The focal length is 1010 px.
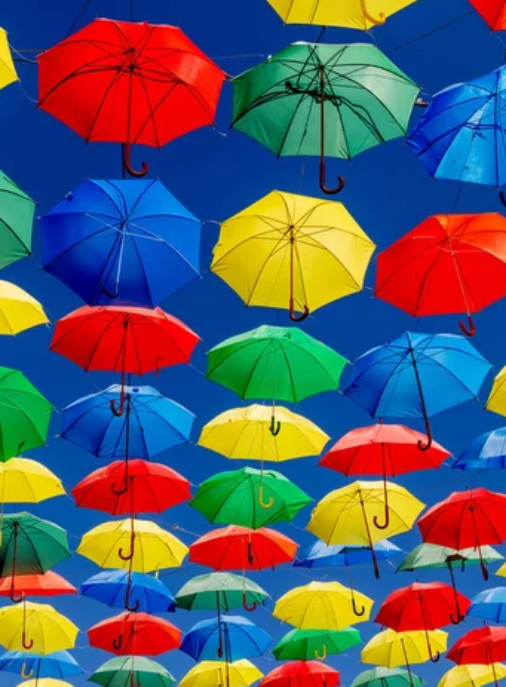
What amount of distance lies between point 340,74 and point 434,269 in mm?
2818

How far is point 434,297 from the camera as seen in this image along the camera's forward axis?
446 inches

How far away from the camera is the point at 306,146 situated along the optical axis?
9763 mm

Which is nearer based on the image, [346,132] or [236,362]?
[346,132]

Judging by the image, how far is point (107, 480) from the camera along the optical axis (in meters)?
13.8

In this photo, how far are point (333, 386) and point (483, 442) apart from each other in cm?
229

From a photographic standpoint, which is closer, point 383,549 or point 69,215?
point 69,215

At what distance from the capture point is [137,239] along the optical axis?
34.0 feet

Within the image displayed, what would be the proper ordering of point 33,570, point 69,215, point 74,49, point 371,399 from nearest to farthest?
point 74,49, point 69,215, point 371,399, point 33,570

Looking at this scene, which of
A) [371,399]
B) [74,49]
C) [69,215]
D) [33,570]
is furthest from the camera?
[33,570]

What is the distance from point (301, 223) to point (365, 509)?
541cm

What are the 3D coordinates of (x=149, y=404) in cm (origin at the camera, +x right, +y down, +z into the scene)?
(-136, 80, 1325)

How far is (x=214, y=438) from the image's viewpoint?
13801 millimetres

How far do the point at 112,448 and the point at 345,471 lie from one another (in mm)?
3143

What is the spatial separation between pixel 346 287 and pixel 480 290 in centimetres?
147

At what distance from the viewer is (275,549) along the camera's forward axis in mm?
15421

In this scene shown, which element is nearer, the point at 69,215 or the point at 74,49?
the point at 74,49

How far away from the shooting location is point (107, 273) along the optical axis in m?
10.5

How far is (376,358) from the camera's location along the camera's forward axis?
40.6ft

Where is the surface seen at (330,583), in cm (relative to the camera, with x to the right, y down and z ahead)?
(126, 395, 1681)

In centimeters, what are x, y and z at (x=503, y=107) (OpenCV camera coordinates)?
(226, -213, 915)

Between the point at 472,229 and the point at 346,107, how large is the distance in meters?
2.07

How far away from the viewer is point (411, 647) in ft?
58.6
